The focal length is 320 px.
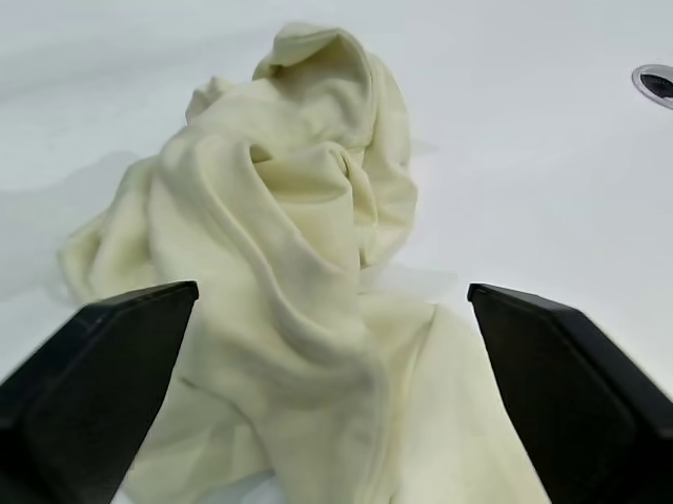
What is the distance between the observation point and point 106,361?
0.205 feet

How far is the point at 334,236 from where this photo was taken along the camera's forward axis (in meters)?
0.133

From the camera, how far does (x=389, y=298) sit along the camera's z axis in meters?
0.150

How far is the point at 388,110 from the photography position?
18.8 cm

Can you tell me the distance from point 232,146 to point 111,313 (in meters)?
0.093

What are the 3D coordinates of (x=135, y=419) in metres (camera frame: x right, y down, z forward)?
(-0.044, 0.033, 0.070)

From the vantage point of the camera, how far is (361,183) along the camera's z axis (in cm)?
15.8

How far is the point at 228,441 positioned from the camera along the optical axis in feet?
0.408

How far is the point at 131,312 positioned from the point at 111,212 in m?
0.104

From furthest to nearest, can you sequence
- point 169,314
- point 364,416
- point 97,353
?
point 364,416
point 169,314
point 97,353

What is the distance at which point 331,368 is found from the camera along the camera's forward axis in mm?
113

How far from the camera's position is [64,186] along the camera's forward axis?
19.3 cm

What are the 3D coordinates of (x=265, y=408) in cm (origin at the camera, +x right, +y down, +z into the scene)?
(-2.6, 5.1, 11.7)

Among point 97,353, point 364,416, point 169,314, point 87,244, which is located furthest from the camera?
point 87,244

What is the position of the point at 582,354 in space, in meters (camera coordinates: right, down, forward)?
(0.045, 0.016, 0.058)

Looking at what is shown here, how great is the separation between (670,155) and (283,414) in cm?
28.1

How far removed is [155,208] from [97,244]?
0.041 meters

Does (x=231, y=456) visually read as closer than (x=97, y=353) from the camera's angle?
No

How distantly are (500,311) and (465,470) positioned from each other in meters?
0.075

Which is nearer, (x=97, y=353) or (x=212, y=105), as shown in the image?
(x=97, y=353)

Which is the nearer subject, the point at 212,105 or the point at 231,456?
the point at 231,456

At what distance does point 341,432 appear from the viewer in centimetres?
11.6

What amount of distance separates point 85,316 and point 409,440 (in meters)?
0.116
